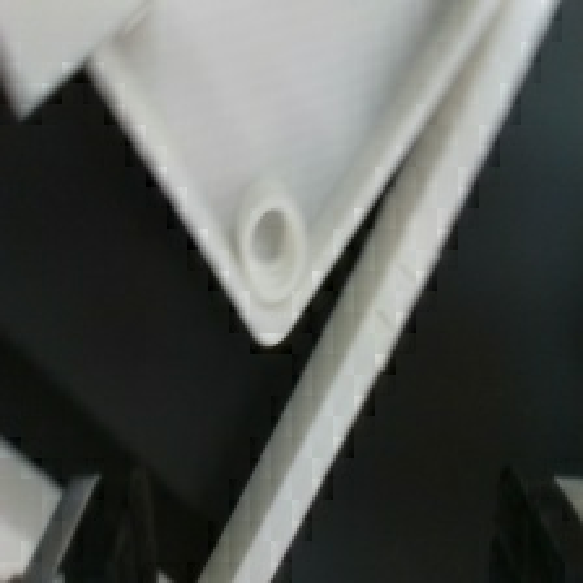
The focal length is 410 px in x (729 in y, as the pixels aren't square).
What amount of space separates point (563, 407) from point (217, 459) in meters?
0.284

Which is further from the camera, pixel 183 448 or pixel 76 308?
pixel 183 448

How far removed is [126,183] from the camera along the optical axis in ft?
0.715

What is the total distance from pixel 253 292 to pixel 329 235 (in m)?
0.048

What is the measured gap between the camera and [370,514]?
30.9 cm

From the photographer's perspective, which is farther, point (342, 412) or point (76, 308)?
point (342, 412)

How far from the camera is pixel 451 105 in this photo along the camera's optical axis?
0.757 feet

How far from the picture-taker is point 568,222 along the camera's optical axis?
304 millimetres

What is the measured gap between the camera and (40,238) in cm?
21.2

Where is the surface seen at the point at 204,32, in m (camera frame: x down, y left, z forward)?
(-0.074, 0.047, 0.212)

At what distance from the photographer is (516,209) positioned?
0.949 feet

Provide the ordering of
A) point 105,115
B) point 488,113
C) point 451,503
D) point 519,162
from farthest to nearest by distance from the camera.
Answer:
point 451,503 → point 519,162 → point 488,113 → point 105,115

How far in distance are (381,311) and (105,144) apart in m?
0.159

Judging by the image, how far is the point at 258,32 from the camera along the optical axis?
220 mm

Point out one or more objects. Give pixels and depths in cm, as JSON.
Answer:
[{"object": "tabletop", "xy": [313, 105], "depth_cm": 23.5}]

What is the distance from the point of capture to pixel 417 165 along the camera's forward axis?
0.233 meters

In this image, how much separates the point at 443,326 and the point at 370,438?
0.068 m

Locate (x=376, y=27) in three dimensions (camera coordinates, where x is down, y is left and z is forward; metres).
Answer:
(-0.084, -0.046, 0.236)
